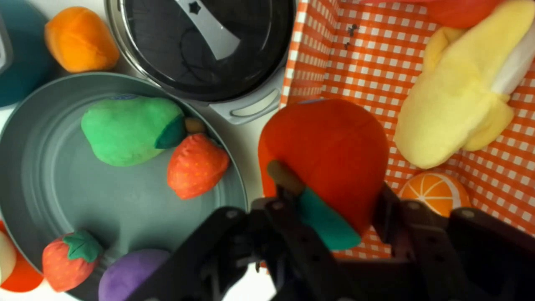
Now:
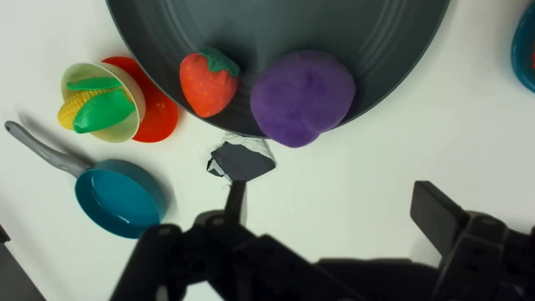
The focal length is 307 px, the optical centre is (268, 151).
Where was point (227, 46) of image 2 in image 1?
[97, 229]
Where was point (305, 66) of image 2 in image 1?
[139, 270]
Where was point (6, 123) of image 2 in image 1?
out of view
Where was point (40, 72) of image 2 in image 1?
out of view
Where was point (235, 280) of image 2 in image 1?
on the gripper
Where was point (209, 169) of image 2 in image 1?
out of view
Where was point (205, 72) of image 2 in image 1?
[63, 259]
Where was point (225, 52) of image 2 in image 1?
[95, 232]
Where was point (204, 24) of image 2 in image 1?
[81, 211]
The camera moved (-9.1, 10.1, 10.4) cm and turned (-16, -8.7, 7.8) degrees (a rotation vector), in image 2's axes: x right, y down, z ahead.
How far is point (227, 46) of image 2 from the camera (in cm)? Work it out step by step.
Match in image 1: (97, 229)
Lens distortion: small
Without the rotation = (97, 229) rotated by (16, 8.7, -7.8) degrees = (164, 157)
Disparity in y = 157 − 46 = 111 px
Pixels from centre = 157 − 151 = 6 px
Depth = (focal length × move down − pixels from centre × move ahead) / disparity = (307 × 10.1 − 6 × 10.4) / 111 = (3100.7 − 62.4) / 111 = 3038.3 / 111 = 27.4 cm
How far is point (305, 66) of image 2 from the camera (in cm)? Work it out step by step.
Match in image 1: (139, 270)
Lens distortion: small
Without the rotation = (139, 270) rotated by (16, 8.7, -7.8) degrees = (207, 187)
Disparity in y = 187 − 66 = 121 px
Pixels from centre = 187 − 151 = 36 px
Depth = (focal length × move down − pixels from centre × move ahead) / disparity = (307 × 10.1 − 36 × 10.4) / 121 = (3100.7 − 374.4) / 121 = 2726.3 / 121 = 22.5 cm
